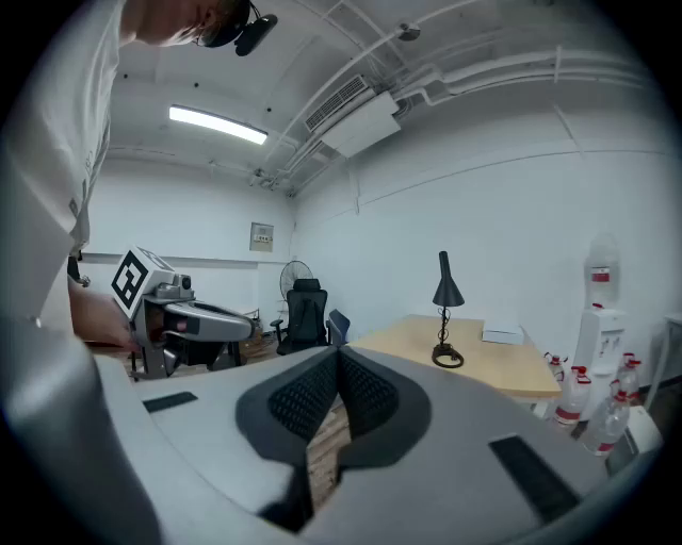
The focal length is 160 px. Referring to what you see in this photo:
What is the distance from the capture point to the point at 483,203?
1111 millimetres

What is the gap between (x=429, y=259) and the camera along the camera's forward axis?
148.9 centimetres

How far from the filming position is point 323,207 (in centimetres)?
275.9

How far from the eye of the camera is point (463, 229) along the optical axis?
126.0cm

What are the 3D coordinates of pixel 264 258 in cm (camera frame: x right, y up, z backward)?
(-157.5, 23.4, -308.5)

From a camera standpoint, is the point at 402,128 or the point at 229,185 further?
the point at 229,185

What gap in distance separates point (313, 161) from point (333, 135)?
3.489ft

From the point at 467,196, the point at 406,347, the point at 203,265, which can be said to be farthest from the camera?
the point at 203,265

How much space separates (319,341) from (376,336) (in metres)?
0.936

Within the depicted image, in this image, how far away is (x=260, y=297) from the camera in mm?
2996

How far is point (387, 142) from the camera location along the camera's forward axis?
1844 mm

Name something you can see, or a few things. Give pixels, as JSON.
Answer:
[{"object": "lamp", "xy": [444, 310]}]

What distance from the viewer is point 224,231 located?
8.371 feet

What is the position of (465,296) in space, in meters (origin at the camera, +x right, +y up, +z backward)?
(1.108, -0.243, -1.237)

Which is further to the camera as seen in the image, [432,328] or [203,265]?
[203,265]

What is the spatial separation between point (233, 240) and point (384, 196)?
2705 millimetres

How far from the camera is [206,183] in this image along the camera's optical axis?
2.251 meters

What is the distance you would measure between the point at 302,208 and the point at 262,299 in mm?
2094
